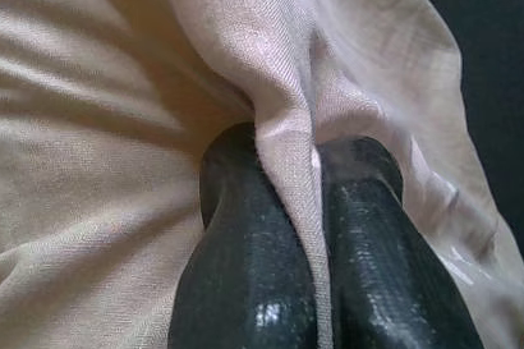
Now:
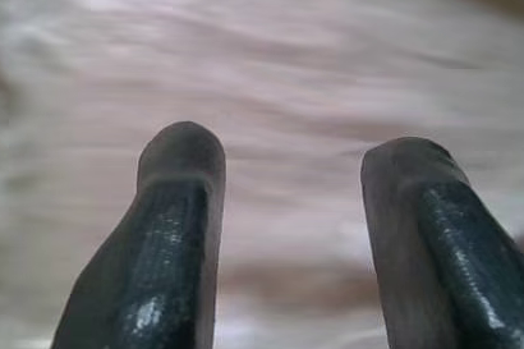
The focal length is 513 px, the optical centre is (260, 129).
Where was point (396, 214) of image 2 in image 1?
on the gripper
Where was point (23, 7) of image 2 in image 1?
out of view
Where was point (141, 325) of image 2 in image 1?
on the gripper
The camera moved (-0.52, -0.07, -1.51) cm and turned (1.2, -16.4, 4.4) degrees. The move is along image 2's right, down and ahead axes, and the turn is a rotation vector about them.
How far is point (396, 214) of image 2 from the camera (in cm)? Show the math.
Match in image 1: it moves with the camera, so can't triangulate
Depth by eye ≈ 8.0 cm
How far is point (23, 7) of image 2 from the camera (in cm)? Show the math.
Match in image 1: out of view, so can't triangulate
Depth by eye ≈ 33.7 cm
